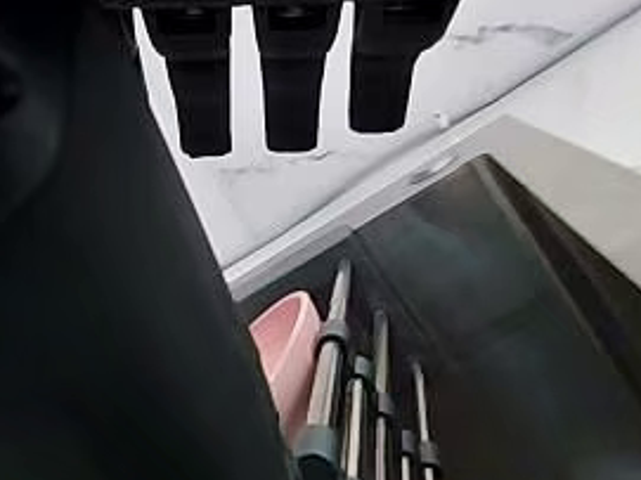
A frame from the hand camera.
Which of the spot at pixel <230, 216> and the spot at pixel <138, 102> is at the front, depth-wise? spot at pixel <138, 102>
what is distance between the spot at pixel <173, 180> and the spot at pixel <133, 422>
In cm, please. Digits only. 2
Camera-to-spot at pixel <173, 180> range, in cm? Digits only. 7
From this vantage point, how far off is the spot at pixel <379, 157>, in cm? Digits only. 52
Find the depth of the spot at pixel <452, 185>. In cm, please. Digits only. 36
